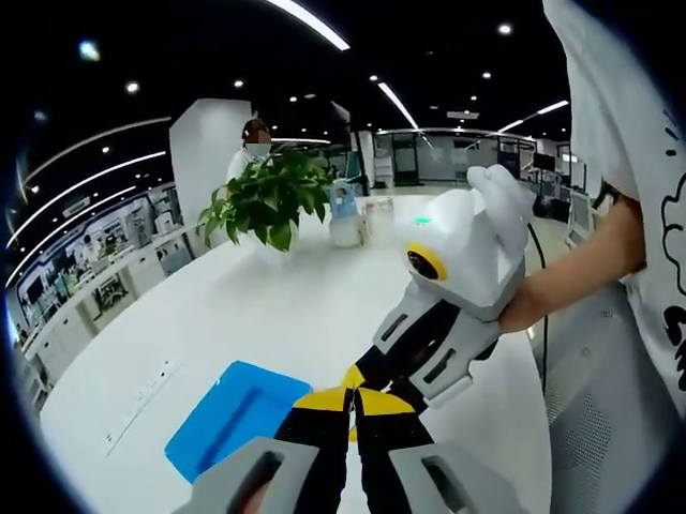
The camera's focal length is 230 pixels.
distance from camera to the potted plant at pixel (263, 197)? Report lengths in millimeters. ~465mm
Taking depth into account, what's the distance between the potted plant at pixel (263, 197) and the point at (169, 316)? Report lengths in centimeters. ~40.9cm
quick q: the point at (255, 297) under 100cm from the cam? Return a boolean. true
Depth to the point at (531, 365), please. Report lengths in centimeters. ~23.1cm
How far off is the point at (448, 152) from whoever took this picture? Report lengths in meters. ~4.670m
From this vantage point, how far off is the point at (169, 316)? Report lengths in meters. ~0.450m
